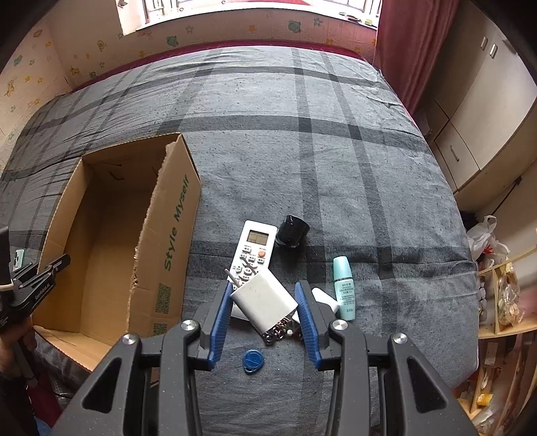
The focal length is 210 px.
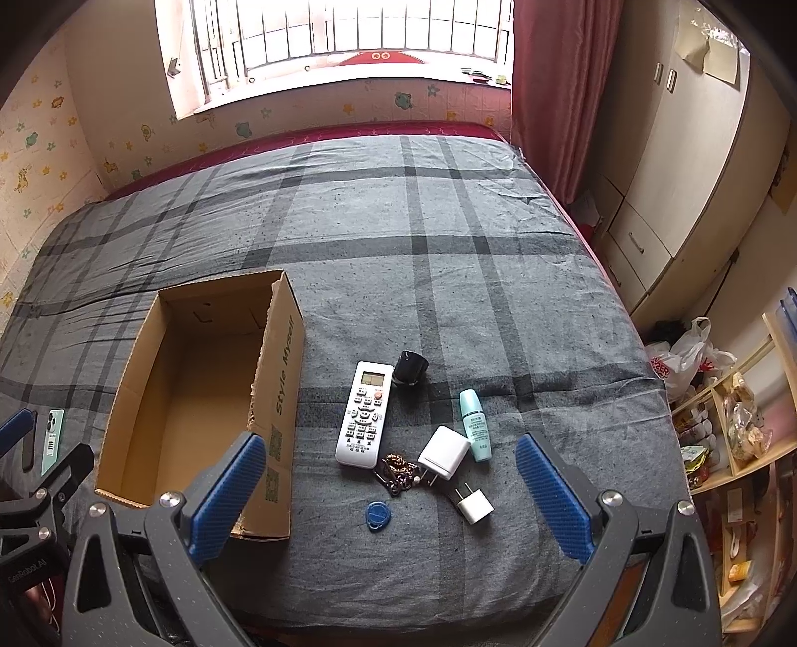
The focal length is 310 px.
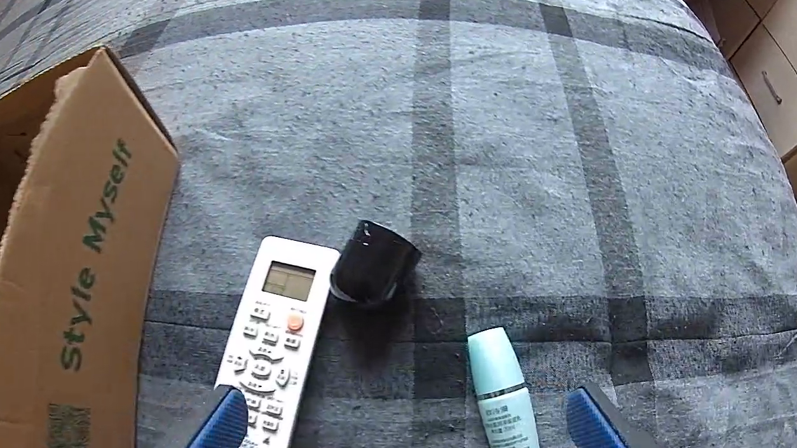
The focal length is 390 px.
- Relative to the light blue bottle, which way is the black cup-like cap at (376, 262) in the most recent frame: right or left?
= left
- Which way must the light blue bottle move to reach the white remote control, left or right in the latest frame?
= left
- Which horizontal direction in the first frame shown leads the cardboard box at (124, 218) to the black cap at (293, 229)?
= right
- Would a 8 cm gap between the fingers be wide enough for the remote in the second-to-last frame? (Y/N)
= Y
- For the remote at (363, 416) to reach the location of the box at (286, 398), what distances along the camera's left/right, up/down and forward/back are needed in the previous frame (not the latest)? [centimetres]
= 8.6 to the left, 2.2 up, 2.0 back
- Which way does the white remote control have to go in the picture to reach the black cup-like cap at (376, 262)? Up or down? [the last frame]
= up
